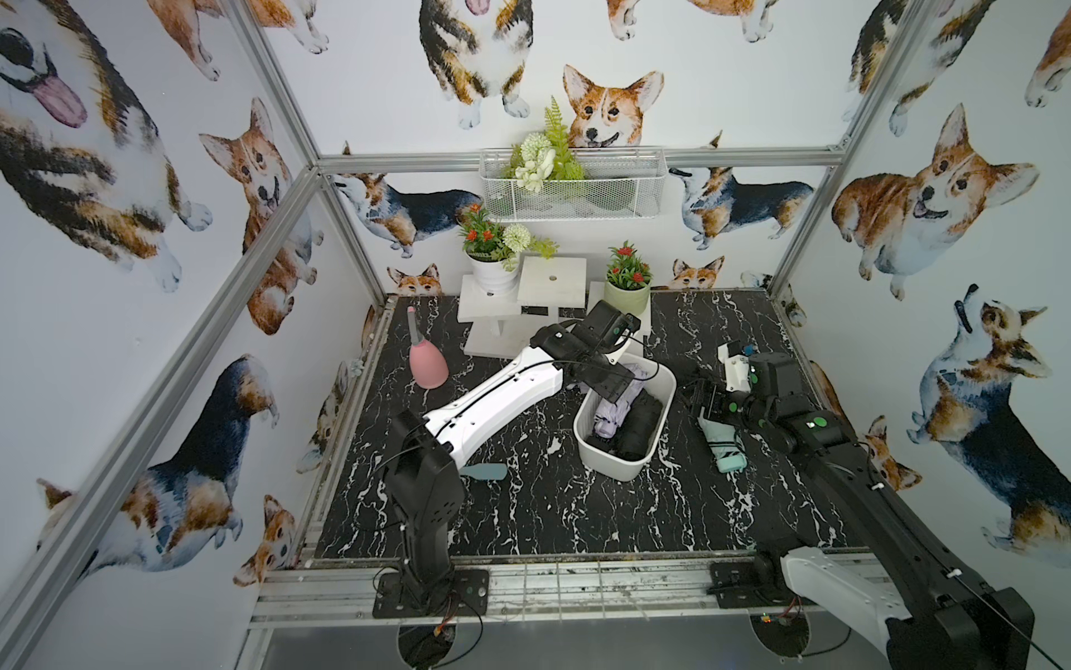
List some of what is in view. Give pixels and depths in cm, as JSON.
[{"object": "mint green folded umbrella", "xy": [722, 439], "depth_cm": 90.1}, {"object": "pink bulb squeeze bottle", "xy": [429, 369], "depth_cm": 99.8}, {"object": "white pot red flowers", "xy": [492, 255], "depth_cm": 90.5}, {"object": "green fern white flowers", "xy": [540, 157], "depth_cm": 80.7}]
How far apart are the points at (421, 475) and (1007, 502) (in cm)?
86.2
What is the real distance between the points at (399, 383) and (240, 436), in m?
0.369
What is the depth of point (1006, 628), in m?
0.402
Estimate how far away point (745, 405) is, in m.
0.669
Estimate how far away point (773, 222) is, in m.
1.107
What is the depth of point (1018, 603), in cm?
39.0
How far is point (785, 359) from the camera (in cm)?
61.5
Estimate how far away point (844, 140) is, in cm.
93.3
